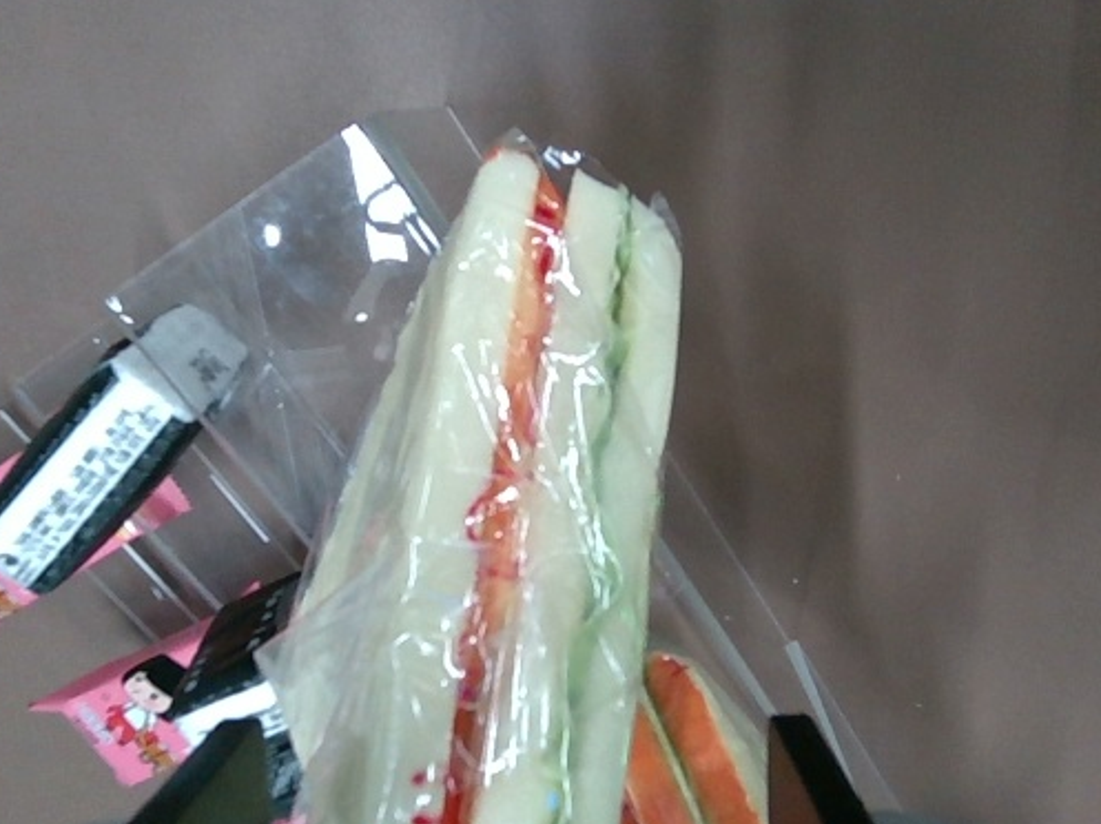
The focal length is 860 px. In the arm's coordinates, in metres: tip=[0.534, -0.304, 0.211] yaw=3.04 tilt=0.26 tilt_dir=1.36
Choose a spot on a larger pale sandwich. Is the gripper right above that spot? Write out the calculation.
Larger pale sandwich: at (503, 608)
Where the gripper would land: (525, 723)
Gap right in the image ≈ -0.002 m
Gap up in the image ≈ 0.028 m
Image right, in the arm's axes = (cos(yaw), sin(yaw)) = (cos(3.04), sin(3.04)) = (-0.995, 0.101)
Image up, in the arm's axes = (-sin(yaw), cos(yaw)) = (-0.101, -0.995)
Move = gap right × image right + gap up × image up = -0.002 × (-0.995, 0.101) + 0.028 × (-0.101, -0.995) = (-0.001, -0.028) m
Goal = tip + move = (0.534, -0.304) + (-0.001, -0.028) = (0.533, -0.332) m
Length of the move = √((-0.001)² + (-0.028)²) = 0.028 m
Lined up (within 0.02 m)? 0.028 ≥ 0.02, so no
